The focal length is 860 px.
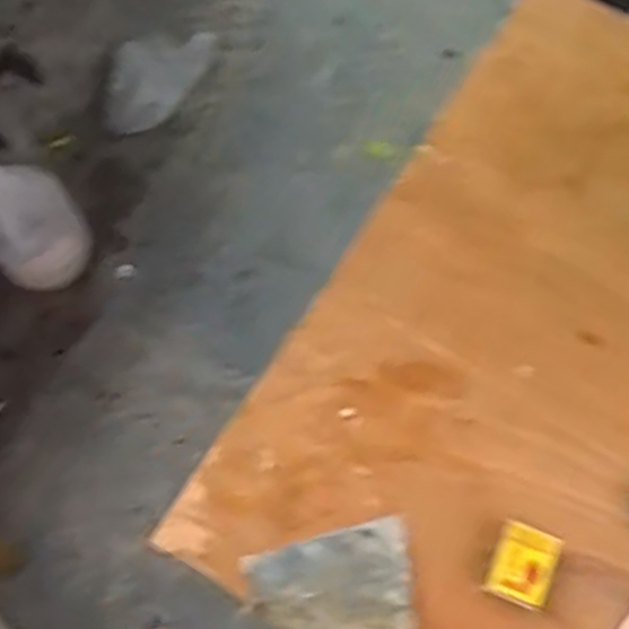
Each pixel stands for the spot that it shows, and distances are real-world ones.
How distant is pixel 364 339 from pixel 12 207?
0.785m

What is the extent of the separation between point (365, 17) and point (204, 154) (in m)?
0.392

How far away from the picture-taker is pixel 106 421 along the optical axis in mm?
1412

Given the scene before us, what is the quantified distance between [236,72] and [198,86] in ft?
0.246

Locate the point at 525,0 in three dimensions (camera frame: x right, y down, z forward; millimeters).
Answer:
(172, -256, 721)

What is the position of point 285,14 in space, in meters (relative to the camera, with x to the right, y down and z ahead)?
(-0.055, -0.553, 1.598)

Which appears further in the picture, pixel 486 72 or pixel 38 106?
pixel 38 106

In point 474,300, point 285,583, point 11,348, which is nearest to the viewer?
point 285,583

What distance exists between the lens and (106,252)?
1467 mm

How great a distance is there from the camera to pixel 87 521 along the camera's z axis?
135.6 cm

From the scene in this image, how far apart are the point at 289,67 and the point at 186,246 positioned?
382 mm

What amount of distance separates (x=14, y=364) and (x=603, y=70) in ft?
3.465

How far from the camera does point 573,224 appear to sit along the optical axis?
0.663 metres

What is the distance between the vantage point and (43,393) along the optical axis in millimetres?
1409

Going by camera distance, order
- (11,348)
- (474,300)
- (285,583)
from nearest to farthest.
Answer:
(285,583), (474,300), (11,348)

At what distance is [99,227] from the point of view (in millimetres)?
1468

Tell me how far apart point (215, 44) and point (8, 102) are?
1.257 feet

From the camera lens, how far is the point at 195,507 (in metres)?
0.606

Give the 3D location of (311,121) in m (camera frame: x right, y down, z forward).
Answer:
(-0.007, -0.341, 1.533)

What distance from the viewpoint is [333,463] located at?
61.7 centimetres

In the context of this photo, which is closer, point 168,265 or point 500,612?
point 500,612

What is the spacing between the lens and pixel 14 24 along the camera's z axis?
1677 millimetres

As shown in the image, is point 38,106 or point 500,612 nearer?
point 500,612
